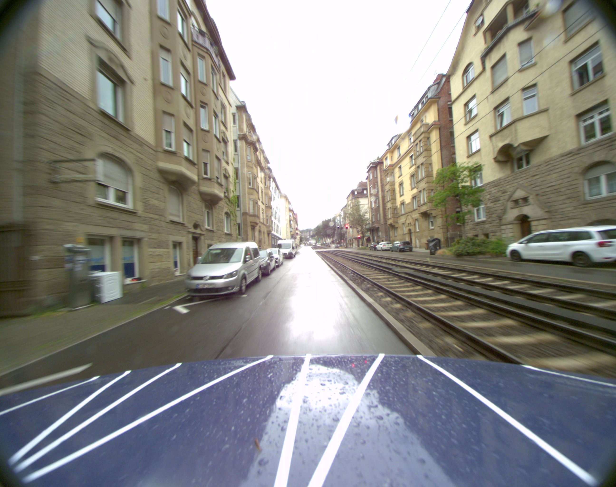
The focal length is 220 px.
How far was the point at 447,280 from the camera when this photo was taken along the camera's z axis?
833 centimetres

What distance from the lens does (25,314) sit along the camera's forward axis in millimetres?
5414

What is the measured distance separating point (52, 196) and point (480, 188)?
76.9 ft

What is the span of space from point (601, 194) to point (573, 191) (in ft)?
3.93

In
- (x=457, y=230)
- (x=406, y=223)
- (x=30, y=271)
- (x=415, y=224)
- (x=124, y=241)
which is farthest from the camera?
(x=406, y=223)

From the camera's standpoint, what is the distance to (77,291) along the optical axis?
5.87 meters

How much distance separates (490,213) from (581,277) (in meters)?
13.9

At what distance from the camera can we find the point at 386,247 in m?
33.1

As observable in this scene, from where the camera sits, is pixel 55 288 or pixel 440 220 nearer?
pixel 55 288

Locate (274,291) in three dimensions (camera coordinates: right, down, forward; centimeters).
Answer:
(-129, 170, 811)

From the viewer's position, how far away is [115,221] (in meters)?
7.74

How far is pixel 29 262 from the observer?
546 cm

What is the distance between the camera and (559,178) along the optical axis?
44.9ft

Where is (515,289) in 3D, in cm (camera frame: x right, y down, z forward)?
(641, 135, 673)

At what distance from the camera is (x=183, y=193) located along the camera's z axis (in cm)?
1206

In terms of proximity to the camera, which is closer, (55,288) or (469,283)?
(55,288)

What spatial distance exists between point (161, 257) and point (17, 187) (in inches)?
194

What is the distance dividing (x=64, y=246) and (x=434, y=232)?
103 feet

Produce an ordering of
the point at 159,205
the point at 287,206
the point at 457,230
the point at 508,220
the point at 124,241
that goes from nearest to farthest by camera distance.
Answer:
1. the point at 124,241
2. the point at 159,205
3. the point at 508,220
4. the point at 457,230
5. the point at 287,206

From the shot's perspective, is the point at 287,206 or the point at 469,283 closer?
the point at 469,283

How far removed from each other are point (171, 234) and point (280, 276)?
19.4 ft

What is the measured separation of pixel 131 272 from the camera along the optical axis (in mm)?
8674

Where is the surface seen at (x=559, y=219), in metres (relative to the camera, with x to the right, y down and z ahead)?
(15.99, -1.69, 13.82)
